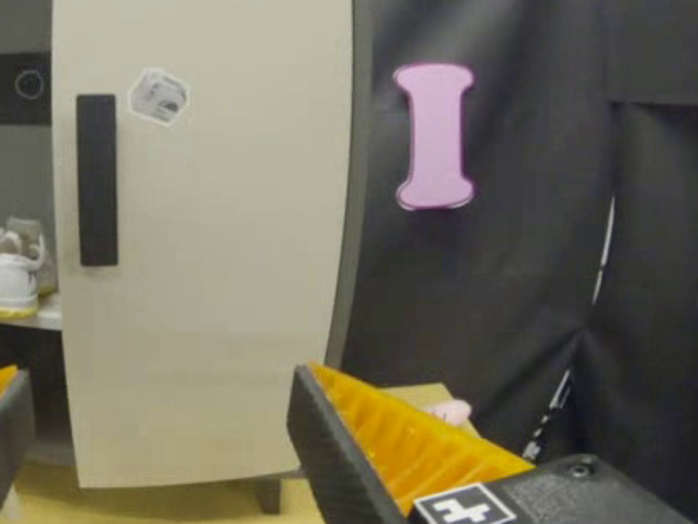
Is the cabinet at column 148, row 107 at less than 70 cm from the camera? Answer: yes
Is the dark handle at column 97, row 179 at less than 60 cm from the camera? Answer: yes
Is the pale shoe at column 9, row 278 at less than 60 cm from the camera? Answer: yes
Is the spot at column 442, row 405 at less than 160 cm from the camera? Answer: yes
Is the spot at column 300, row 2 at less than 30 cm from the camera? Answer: no
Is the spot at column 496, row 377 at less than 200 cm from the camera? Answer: yes
